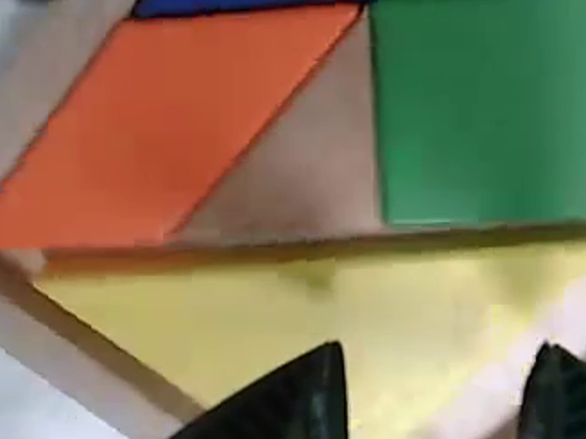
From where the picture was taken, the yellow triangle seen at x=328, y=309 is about 6.0 in away.
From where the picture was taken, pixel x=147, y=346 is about 6.3 in away.
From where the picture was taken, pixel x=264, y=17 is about 5.3 in away.
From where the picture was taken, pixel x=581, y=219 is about 5.7 in away.
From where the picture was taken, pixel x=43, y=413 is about 6.6 in away.
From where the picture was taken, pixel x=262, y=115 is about 5.6 in away.
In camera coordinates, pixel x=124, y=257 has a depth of 6.2 in.
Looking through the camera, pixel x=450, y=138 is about 5.4 in away.
